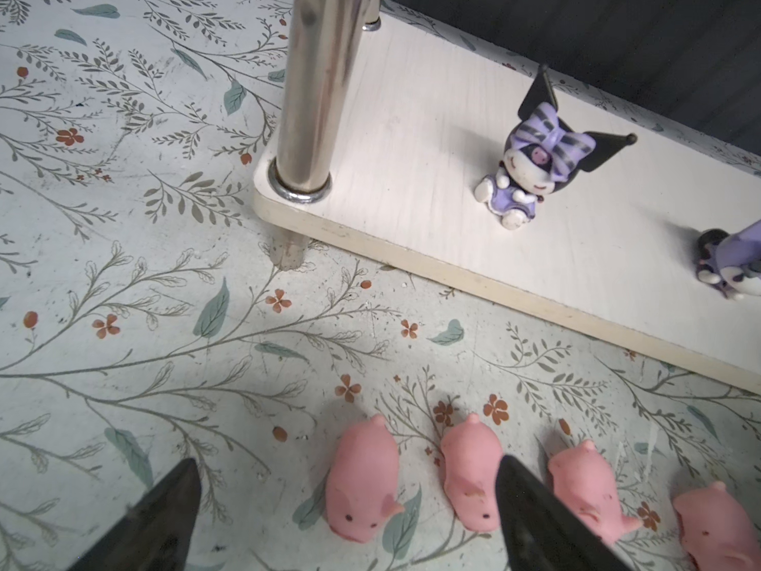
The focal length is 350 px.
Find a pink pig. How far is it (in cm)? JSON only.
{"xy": [721, 545], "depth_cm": 18.5}
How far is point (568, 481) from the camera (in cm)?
18.3
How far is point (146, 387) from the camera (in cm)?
16.8
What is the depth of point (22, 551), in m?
0.132
